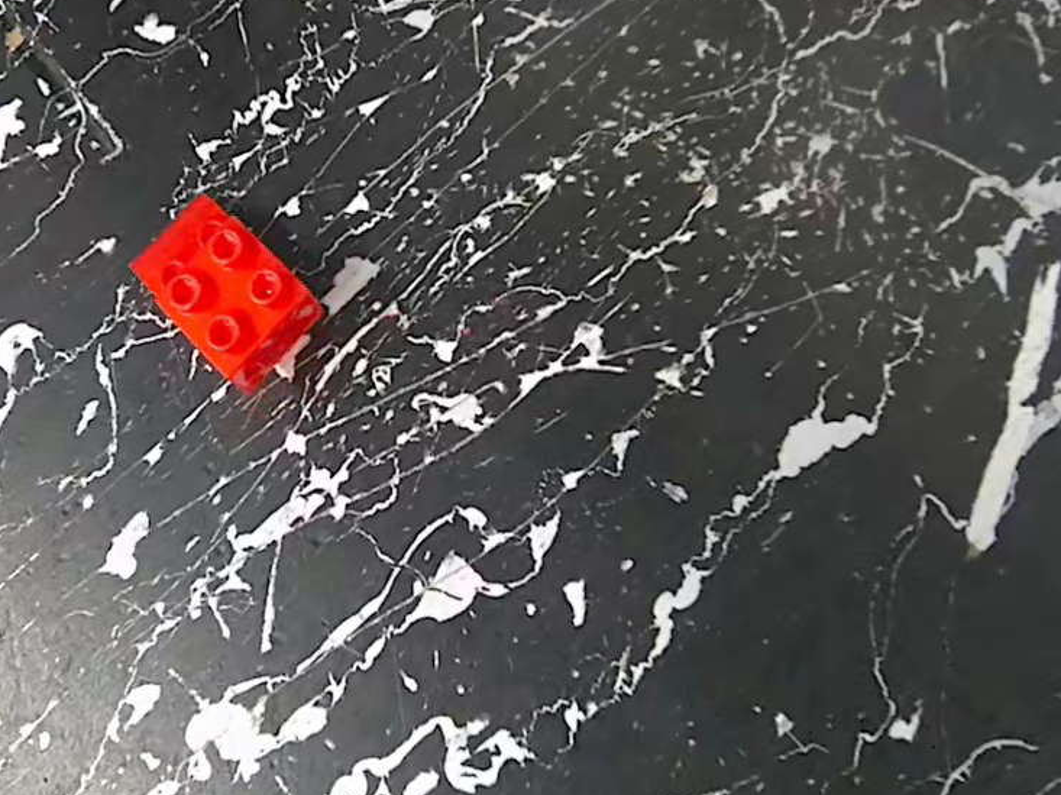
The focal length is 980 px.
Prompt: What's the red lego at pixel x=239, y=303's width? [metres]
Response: 0.031

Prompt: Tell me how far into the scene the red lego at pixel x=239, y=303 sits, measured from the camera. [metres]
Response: 0.265

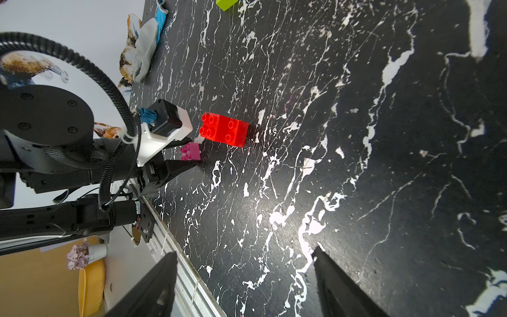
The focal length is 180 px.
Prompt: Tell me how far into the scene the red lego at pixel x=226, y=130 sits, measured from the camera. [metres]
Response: 0.229

